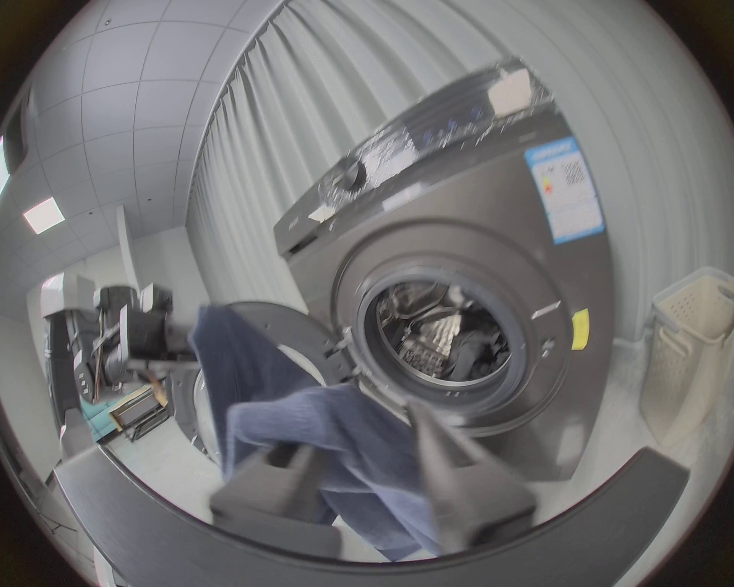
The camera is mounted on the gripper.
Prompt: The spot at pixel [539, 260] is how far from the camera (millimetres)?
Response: about 192 millimetres

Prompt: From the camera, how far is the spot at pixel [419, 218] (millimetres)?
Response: about 263 millimetres

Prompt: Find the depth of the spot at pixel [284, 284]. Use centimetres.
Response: about 146.9 centimetres

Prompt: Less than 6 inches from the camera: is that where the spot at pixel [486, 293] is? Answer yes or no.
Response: no

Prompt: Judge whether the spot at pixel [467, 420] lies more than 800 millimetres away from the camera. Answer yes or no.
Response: no

